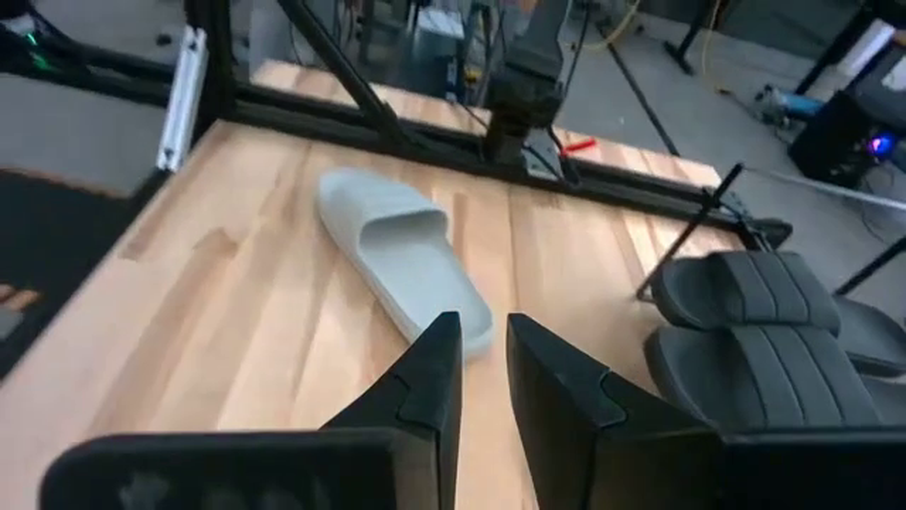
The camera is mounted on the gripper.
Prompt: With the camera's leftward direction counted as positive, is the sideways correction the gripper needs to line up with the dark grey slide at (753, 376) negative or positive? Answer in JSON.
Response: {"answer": "negative"}

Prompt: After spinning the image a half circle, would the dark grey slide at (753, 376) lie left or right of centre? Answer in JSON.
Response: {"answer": "left"}

